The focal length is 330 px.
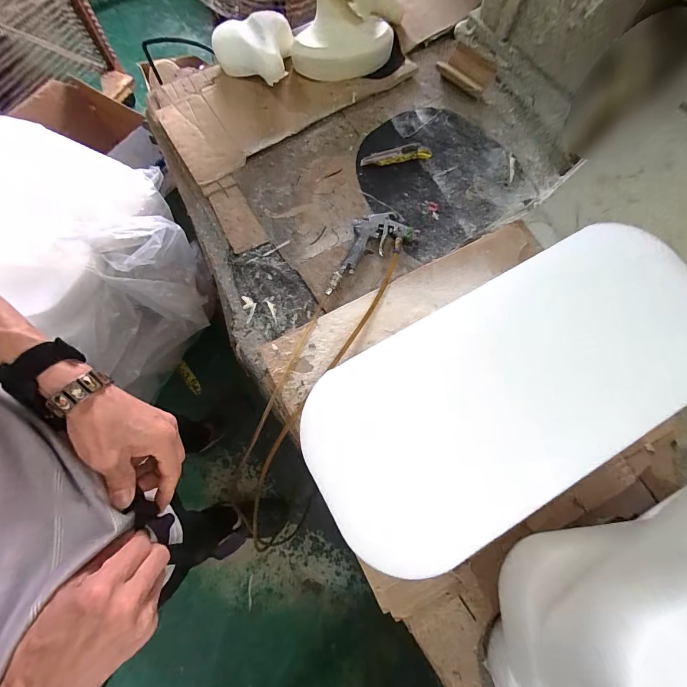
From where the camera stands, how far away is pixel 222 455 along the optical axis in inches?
51.21

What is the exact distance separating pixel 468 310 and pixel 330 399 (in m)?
0.171

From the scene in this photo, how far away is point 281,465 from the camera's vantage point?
4.354 feet

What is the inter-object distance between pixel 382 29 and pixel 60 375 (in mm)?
947

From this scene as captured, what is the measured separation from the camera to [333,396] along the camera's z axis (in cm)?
32.7

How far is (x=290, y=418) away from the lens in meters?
0.609

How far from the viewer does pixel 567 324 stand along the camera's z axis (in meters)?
0.339

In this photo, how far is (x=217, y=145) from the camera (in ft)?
2.485

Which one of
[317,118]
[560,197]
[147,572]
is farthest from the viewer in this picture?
[317,118]

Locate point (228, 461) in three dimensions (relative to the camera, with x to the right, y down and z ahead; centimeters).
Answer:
(-45.3, 46.5, 130.1)

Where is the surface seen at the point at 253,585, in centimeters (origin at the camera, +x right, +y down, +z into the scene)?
(-32.3, 86.3, 118.0)

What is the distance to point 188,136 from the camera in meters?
0.779

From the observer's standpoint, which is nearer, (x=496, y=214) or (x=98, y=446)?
(x=98, y=446)

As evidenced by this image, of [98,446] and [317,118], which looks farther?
[317,118]

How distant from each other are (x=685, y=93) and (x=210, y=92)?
0.949 m

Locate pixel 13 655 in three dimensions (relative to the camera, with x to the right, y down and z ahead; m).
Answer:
(-0.240, 0.227, 0.240)

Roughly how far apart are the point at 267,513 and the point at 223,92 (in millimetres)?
1276

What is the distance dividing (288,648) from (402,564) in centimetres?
123.4

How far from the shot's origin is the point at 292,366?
623 mm

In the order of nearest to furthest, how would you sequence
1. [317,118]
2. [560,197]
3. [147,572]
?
[147,572] → [560,197] → [317,118]

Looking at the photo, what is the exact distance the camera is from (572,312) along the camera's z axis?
0.340 m

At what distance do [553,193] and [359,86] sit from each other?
1.704ft
